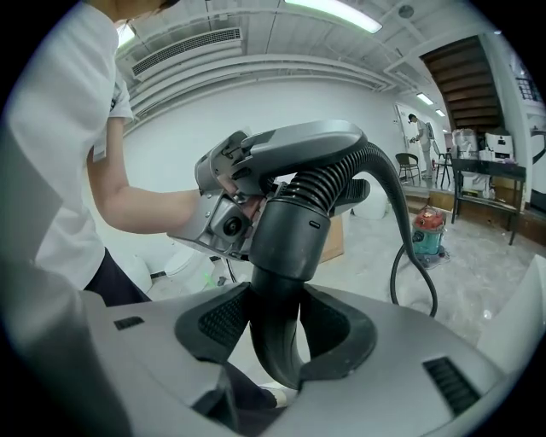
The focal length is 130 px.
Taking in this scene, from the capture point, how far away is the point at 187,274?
119.1 cm

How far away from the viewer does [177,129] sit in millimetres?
1398

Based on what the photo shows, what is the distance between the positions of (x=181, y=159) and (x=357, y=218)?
2.918 meters

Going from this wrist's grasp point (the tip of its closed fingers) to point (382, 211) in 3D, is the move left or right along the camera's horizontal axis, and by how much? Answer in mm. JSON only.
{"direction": "right", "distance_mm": 1701}

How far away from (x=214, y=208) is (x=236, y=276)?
5.109 ft

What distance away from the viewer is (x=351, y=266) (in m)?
1.102

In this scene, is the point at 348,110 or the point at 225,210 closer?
the point at 225,210

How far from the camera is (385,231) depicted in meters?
1.387

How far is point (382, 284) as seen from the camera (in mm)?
790

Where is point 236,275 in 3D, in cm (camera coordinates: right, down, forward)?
(-46.4, 67.9, 146.4)

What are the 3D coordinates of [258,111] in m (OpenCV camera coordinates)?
(-0.247, -1.586, 1.559)

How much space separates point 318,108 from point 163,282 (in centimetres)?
381.6

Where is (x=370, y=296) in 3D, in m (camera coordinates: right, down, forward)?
(0.716, 0.577, 0.748)

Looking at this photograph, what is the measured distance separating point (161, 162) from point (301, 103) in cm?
234.0

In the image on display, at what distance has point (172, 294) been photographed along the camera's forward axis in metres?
1.309

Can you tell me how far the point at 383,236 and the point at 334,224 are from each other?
0.797 meters

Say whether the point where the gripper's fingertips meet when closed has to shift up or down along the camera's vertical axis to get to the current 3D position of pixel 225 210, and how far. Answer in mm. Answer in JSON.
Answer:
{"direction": "up", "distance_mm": 61}

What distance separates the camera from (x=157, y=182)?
1.516 meters

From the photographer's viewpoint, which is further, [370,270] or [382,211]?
[382,211]

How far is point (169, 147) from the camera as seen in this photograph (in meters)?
1.437

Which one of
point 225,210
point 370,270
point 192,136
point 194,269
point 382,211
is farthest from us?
point 382,211

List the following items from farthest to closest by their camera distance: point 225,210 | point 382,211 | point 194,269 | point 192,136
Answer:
point 382,211
point 192,136
point 194,269
point 225,210

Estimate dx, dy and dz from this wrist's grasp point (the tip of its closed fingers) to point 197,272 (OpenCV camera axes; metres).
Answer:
(-0.914, 0.581, 1.232)

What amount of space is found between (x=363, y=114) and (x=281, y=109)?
67.85 inches

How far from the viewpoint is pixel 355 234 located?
5.188 feet

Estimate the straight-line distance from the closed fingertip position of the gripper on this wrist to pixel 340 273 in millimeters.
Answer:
1229

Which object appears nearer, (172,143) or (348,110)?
(172,143)
